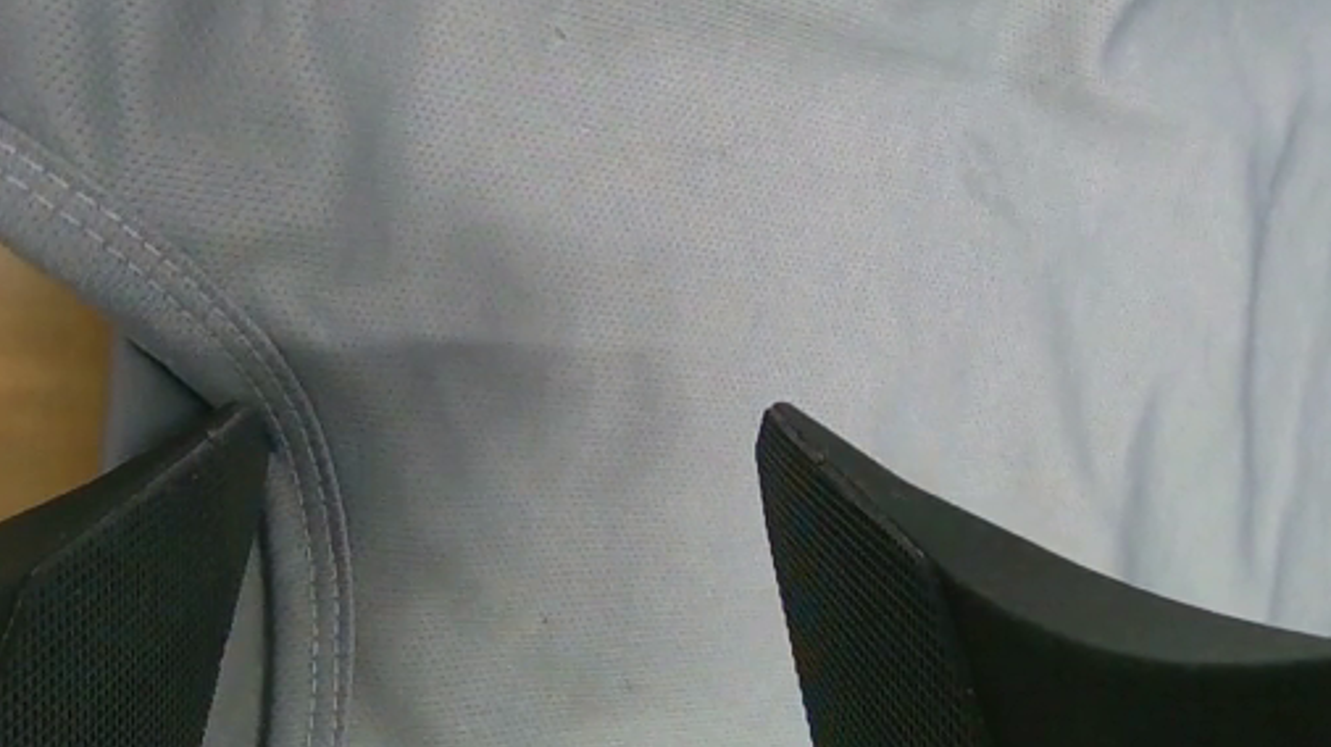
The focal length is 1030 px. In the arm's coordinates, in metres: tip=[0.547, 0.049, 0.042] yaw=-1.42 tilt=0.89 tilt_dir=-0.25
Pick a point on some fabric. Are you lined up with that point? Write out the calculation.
Fabric: pixel (535, 67)
Going straight down, the gripper lands at: (459, 406)
Gap right in the picture ≈ 0.013 m
Gap up in the picture ≈ 0.055 m
Picture right, in the arm's axes = (cos(yaw), sin(yaw)) = (cos(-1.42), sin(-1.42)) = (0.150, -0.989)
Picture up, in the arm's axes = (-sin(yaw), cos(yaw)) = (0.989, 0.150)
Move = gap right · picture right + gap up · picture up = 0.013 · (0.150, -0.989) + 0.055 · (0.989, 0.150) = (0.056, -0.005) m
Goal = tip + move = (0.547, 0.049) + (0.056, -0.005) = (0.603, 0.044) m
Distance to move = √(0.056² + (-0.005)²) = 0.056 m
Lined up (within 0.02 m)? 0.056 ≥ 0.02, so no
